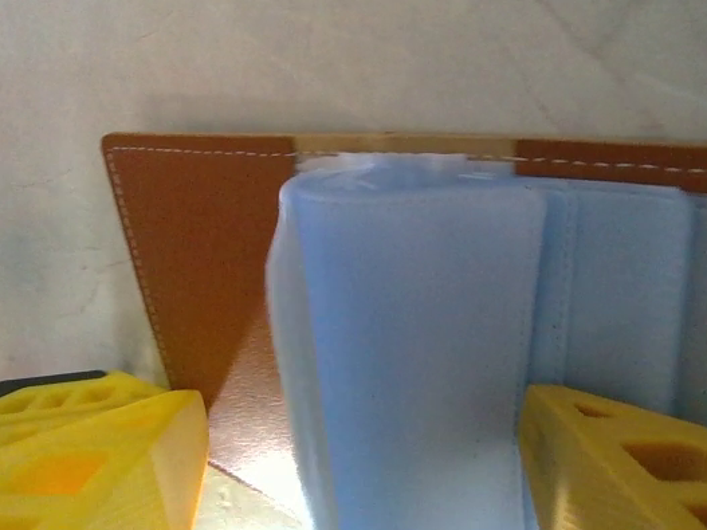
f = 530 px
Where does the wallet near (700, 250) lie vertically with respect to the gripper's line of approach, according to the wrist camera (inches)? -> 1.4 inches up
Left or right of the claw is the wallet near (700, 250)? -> right
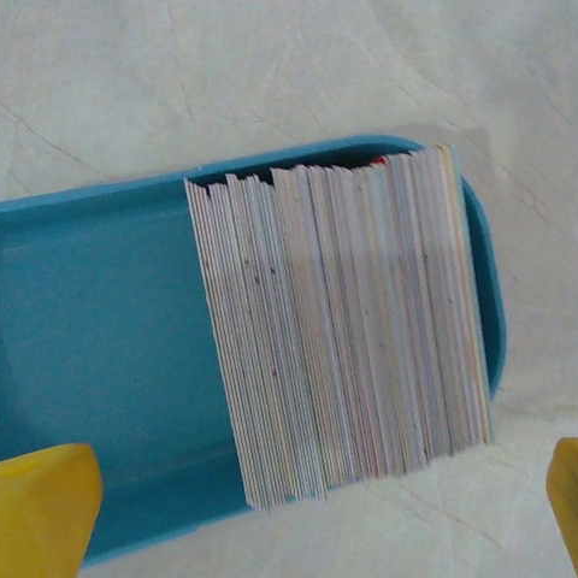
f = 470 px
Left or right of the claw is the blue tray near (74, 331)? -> left
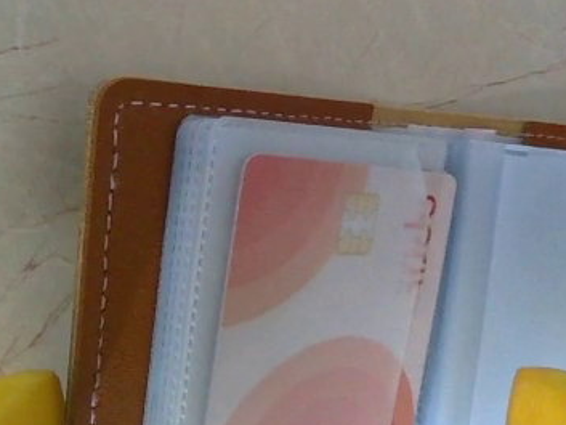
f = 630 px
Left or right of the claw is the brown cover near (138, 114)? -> left
